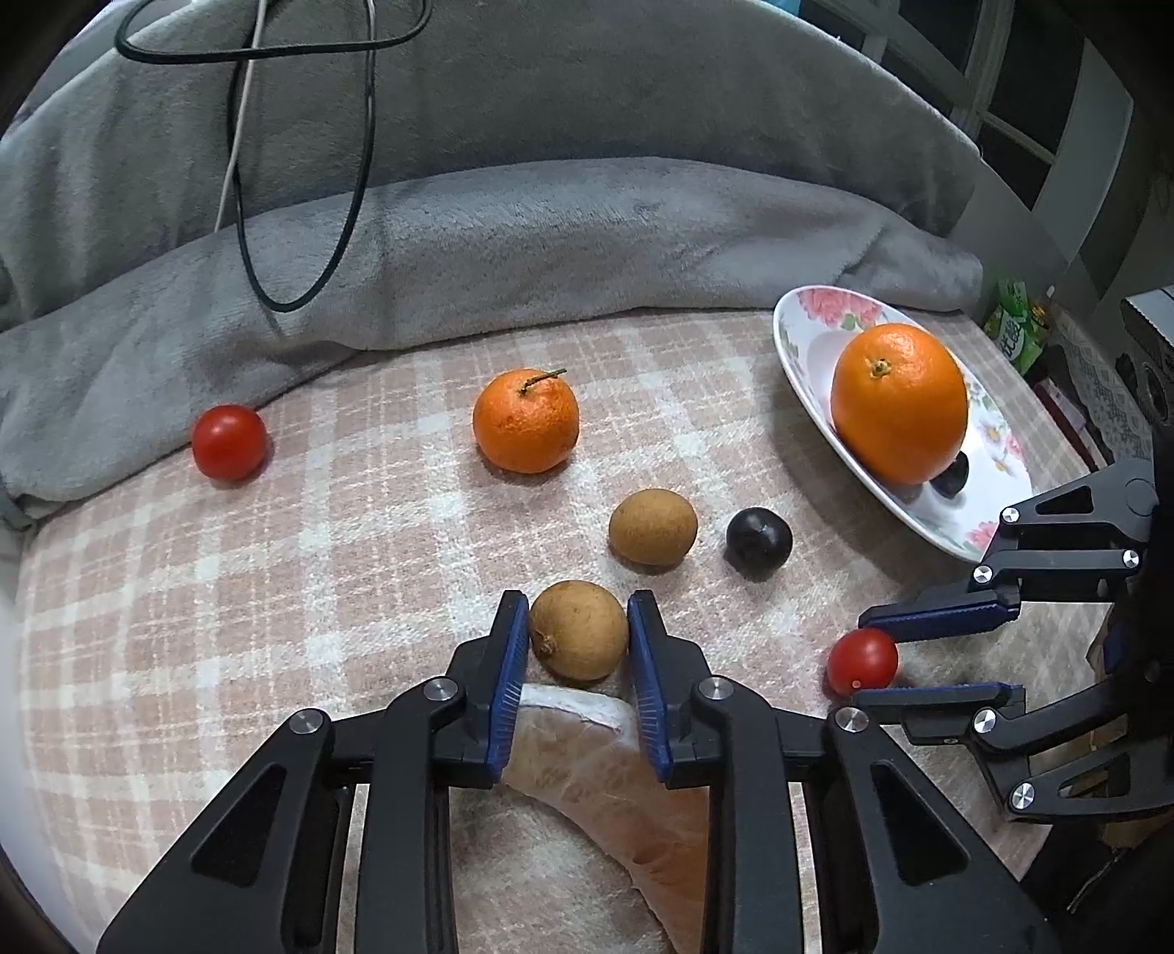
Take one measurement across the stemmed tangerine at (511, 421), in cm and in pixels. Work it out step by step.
Physical size: about 3.6 cm
Opposite edges: (472, 420), (579, 423)
Apparent size = sqrt((579 - 472)^2 + (423 - 420)^2) = 107 px
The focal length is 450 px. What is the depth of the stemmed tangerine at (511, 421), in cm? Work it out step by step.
Distance from the camera = focal length * physical size / apparent size = 450 * 3.6 / 107 = 15.1 cm
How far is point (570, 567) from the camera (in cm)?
14.5
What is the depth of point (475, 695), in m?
0.079
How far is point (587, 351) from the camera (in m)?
0.203
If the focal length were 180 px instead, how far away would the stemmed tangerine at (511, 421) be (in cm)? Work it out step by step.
Distance from the camera = focal length * physical size / apparent size = 180 * 3.6 / 107 = 6.1 cm
